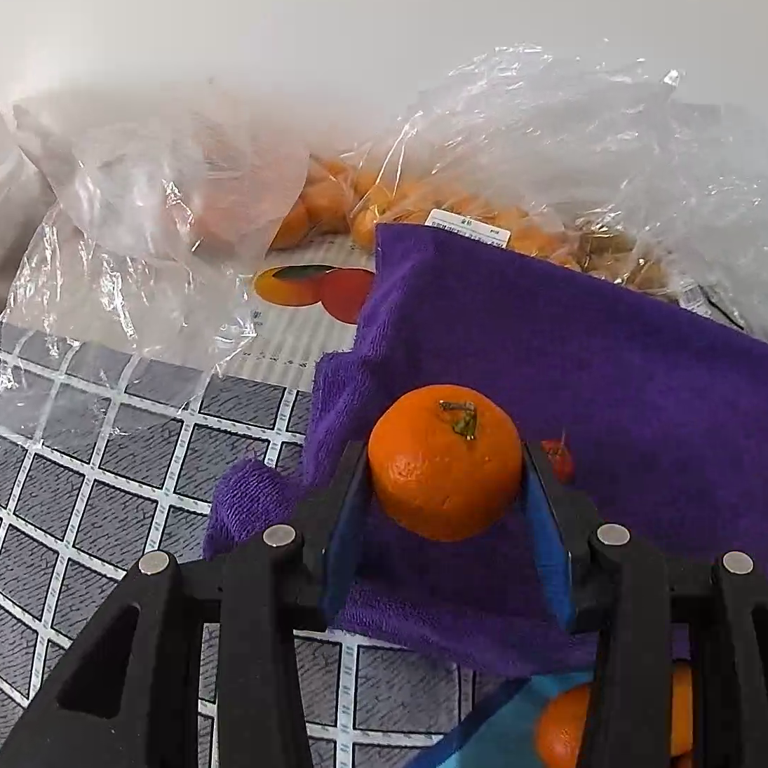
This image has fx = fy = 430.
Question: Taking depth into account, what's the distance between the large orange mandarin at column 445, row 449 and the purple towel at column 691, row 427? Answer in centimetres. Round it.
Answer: 19cm

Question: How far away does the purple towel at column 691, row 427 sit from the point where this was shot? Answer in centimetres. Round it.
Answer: 23cm, roughly.

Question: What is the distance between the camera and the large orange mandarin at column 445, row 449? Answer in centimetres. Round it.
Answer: About 10cm.

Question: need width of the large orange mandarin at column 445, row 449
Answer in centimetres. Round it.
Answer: I'd estimate 4cm.

